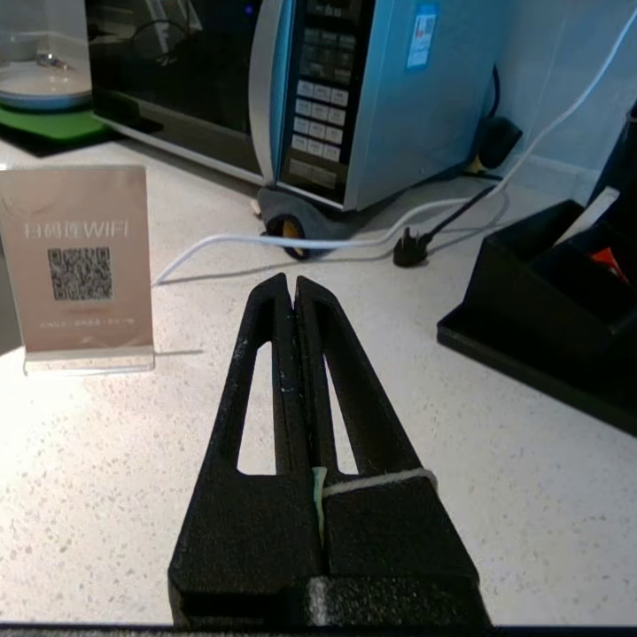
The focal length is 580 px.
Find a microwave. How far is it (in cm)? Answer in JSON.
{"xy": [317, 96], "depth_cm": 60.7}
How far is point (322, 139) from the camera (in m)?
0.625
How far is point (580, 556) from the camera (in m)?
0.340
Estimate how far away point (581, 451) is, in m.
0.410
